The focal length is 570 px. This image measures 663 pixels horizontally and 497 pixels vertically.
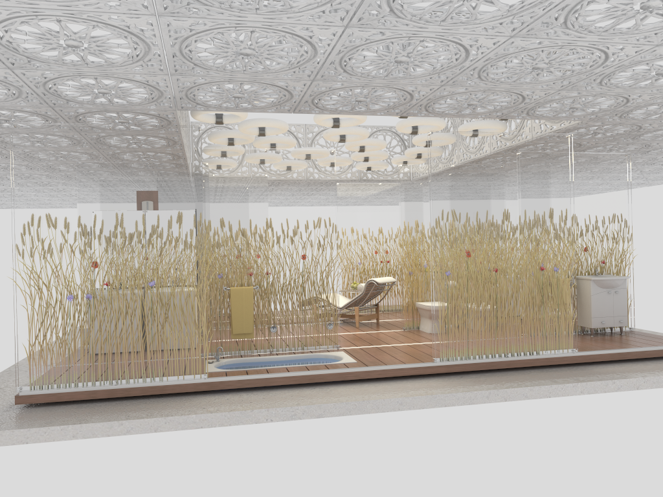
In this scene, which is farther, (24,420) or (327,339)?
(327,339)

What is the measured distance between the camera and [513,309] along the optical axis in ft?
21.8

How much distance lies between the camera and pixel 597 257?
830 cm

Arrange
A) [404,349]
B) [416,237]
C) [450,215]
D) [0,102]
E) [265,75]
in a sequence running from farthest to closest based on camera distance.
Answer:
[416,237]
[404,349]
[450,215]
[0,102]
[265,75]

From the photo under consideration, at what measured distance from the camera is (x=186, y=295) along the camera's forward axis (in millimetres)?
5862

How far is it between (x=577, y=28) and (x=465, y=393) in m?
3.52

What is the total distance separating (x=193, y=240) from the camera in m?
5.88

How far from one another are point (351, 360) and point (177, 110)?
135 inches

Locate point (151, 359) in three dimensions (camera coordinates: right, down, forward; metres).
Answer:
(-1.82, 1.12, 5.79)

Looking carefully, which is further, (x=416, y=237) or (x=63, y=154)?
(x=416, y=237)

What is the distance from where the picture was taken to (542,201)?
672 cm

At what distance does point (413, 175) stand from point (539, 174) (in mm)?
2597

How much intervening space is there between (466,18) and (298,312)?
450 cm

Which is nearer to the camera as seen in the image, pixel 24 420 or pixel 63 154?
pixel 24 420

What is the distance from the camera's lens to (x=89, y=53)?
4224mm

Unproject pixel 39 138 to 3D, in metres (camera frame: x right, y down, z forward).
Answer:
(-2.83, -1.07, 5.58)

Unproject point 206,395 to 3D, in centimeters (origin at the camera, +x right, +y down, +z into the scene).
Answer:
(-129, 151, 592)

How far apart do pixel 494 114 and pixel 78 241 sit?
466 centimetres

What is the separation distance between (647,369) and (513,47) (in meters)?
4.33

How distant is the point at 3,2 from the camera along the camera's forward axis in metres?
3.33

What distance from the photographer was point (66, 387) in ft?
18.4

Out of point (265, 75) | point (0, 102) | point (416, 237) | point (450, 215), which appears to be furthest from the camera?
point (416, 237)

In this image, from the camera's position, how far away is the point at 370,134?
12852mm
